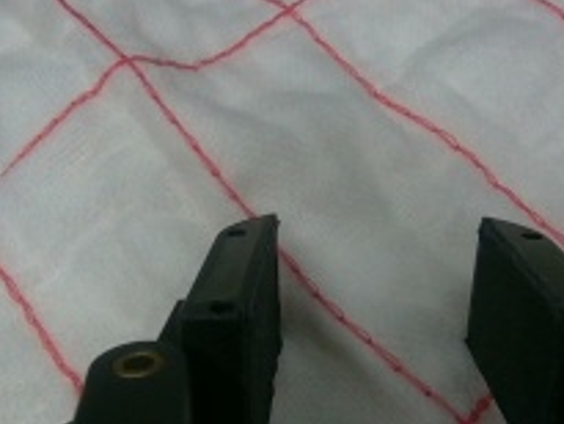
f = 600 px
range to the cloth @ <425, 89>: 0.138 m
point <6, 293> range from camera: 0.117 m
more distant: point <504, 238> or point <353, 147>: point <353, 147>
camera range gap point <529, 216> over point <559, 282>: 0.048 m
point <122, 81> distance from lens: 0.143 m
